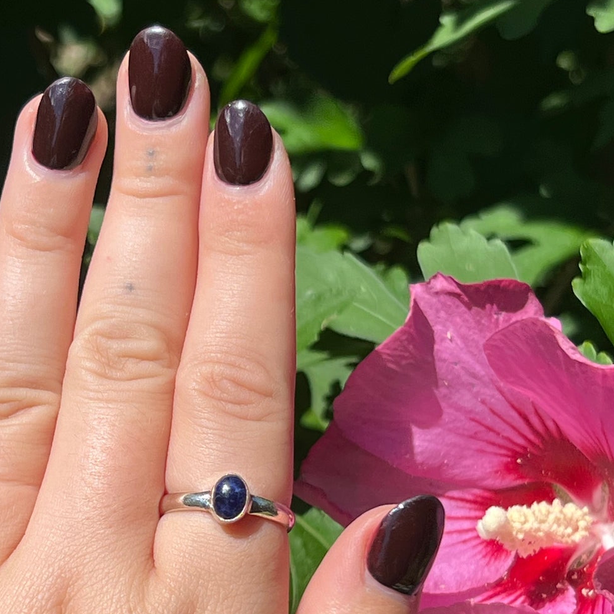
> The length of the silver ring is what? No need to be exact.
Roughly 0.02 m at its longest.
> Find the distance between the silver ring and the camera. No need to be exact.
That's 0.24 m.
